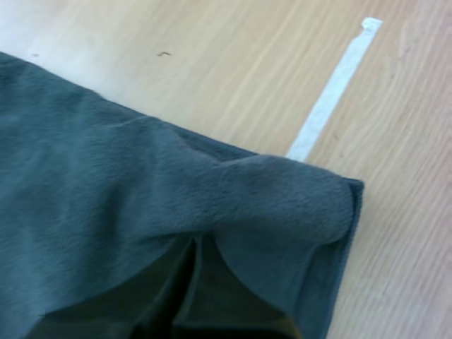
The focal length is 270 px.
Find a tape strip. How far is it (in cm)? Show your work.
Location: (306, 138)
Edge pixels: (326, 84), (342, 93)
Span in the image = √((342 - 326)² + (93 - 84)²) = 18 px
Real span ≈ 1.2 cm
Distance from the camera = focal length × real span / span in the image = 270 × 1.2 / 18 = 18.0 cm
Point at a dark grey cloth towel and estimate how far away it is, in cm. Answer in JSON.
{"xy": [102, 180], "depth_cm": 16.5}
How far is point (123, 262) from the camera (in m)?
0.16
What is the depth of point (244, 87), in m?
0.20
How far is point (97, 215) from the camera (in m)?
0.17
